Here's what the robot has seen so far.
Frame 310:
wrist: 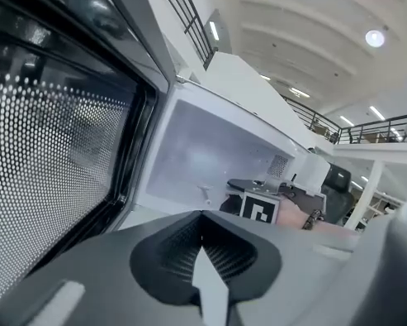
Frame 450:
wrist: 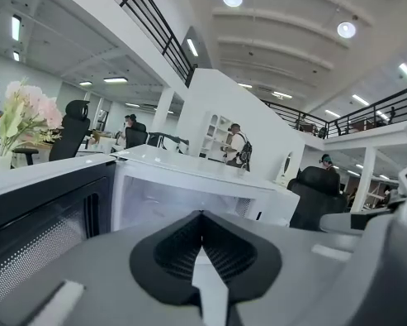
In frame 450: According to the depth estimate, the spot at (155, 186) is 476 mm from the camera.
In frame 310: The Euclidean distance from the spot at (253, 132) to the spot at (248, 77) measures 3278 mm.
